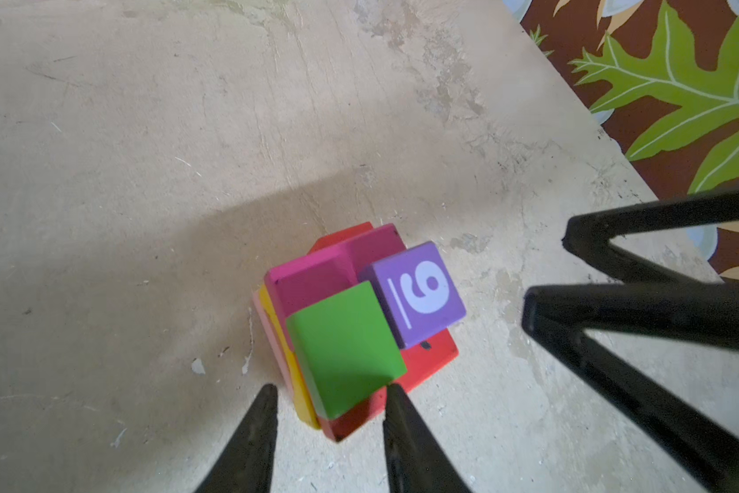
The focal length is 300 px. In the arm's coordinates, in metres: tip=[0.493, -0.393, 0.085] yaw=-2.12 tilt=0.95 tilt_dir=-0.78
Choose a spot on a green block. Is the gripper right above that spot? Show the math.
Green block: at (344, 342)
Spot straight below the gripper: (328, 405)
Error right in the image: about 0.002 m
Error up in the image: about 0.016 m
Image right, in the arm's axes = (cos(yaw), sin(yaw)) = (cos(-2.12), sin(-2.12)) = (-0.522, -0.853)
Image up, in the arm's axes = (-sin(yaw), cos(yaw)) = (0.853, -0.522)
Move = error right * image right + error up * image up = 0.002 * (-0.522, -0.853) + 0.016 * (0.853, -0.522) = (0.013, -0.010) m
Target = tip + move = (0.493, -0.393) + (0.013, -0.010) = (0.506, -0.403) m
Distance to move = sqrt(0.013^2 + (-0.010)^2) = 0.016 m
Lined up (within 0.02 m)? 0.016 < 0.02, so yes
